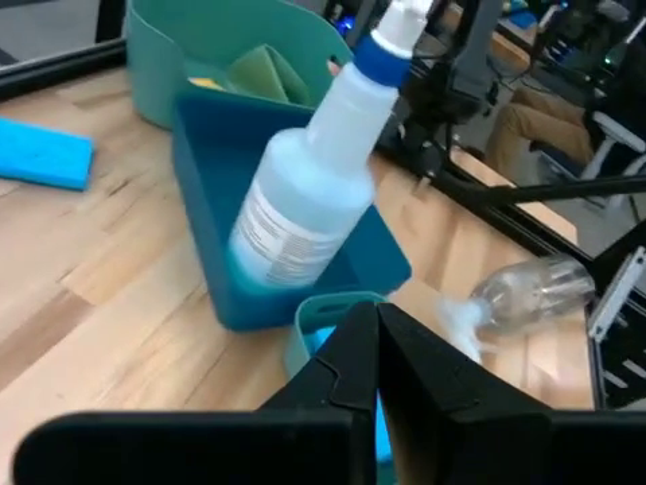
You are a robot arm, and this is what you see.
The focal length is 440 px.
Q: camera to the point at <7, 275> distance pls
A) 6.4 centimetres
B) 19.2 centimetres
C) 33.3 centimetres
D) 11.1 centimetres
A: C
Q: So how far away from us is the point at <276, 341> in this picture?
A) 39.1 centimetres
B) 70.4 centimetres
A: A
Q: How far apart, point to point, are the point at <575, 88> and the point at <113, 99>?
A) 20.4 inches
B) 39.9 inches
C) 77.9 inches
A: C
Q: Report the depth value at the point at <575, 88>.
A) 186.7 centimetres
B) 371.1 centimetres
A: A
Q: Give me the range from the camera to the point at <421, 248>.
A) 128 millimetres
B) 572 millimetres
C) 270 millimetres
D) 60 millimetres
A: B
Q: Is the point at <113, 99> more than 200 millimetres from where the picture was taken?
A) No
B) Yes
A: B
